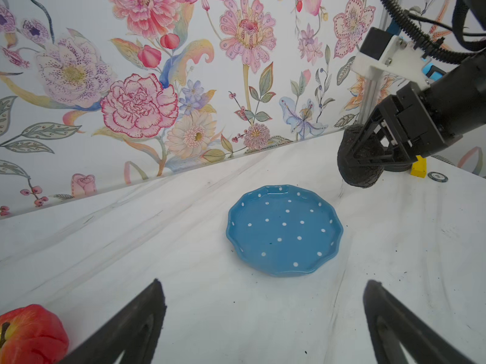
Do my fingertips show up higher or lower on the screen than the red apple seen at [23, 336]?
In the camera image, the fingertips appear higher than the red apple seen at [23, 336].
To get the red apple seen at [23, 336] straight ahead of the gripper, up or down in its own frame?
It's down in the gripper's frame.
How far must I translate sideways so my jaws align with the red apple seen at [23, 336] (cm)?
Something like 22.2cm left.
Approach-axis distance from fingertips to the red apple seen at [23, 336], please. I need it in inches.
Estimated 1.7in.
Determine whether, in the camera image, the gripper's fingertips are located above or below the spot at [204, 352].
In the camera image, the gripper's fingertips are above the spot at [204, 352].
